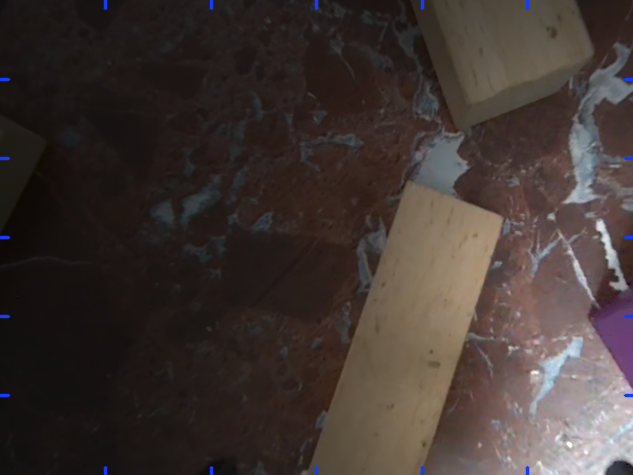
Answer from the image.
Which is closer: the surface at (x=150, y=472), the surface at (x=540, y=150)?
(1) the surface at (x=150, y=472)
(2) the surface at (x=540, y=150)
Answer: (2)
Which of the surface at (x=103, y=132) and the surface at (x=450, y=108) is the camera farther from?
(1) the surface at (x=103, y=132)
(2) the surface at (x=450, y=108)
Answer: (1)
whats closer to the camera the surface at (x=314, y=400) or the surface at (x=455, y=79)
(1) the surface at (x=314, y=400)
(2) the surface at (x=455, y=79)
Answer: (2)
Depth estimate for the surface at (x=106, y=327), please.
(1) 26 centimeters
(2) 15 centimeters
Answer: (2)
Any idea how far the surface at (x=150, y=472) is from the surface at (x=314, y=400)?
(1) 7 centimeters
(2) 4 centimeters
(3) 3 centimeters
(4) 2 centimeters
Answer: (2)
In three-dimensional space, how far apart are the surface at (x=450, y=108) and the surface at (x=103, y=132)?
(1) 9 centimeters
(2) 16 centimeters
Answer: (1)
